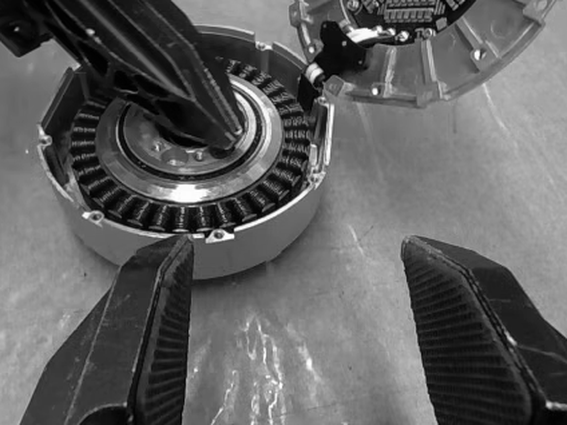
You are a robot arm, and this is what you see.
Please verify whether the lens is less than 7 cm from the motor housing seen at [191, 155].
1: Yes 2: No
2
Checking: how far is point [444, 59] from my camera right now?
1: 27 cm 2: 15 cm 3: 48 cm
2
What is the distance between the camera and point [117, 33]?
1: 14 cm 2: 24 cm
1
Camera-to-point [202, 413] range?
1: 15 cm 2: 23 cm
1
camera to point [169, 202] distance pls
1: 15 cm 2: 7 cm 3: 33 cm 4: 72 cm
1
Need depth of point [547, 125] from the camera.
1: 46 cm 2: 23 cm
2
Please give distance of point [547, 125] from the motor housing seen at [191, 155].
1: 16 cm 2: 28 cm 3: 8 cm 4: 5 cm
1
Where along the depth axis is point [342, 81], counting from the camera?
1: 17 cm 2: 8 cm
1
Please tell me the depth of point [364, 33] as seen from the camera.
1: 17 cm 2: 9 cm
1
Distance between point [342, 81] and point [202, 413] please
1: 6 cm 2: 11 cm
2
